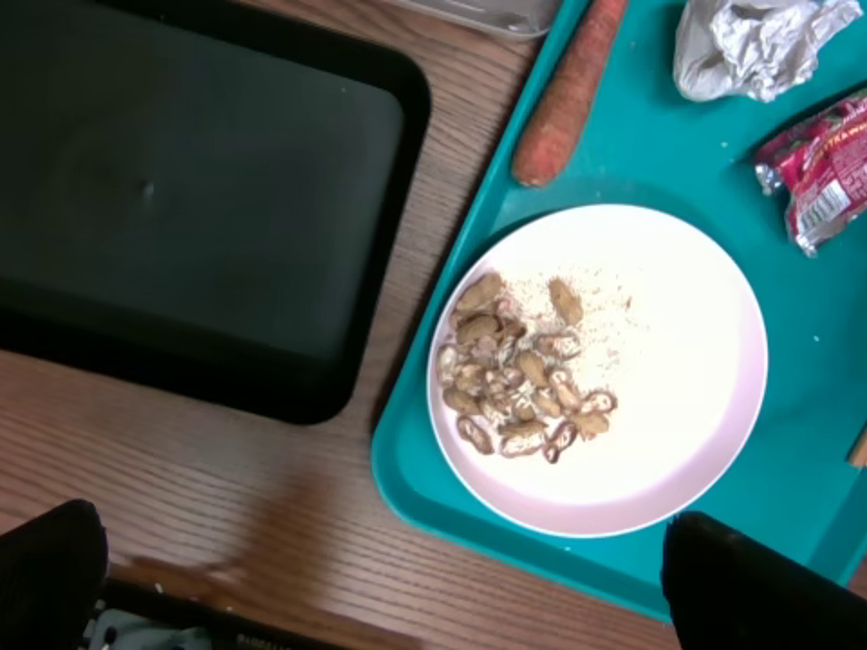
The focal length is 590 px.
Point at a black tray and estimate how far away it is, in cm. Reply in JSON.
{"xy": [114, 170], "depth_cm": 30.6}
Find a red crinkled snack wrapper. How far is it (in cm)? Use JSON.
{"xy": [844, 154], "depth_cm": 29.3}
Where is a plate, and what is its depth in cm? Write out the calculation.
Location: (671, 331)
Edges: (474, 493), (720, 247)
Apparent span = sqrt((720 - 474)^2 + (493 - 247)^2) = 348 px
Physical span ≈ 18.9 cm
Depth = focal length * physical span / apparent span = 590 * 18.9 / 348 = 32.0 cm
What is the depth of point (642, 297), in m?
0.322
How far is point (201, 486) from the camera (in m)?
0.341
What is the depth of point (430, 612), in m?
0.362
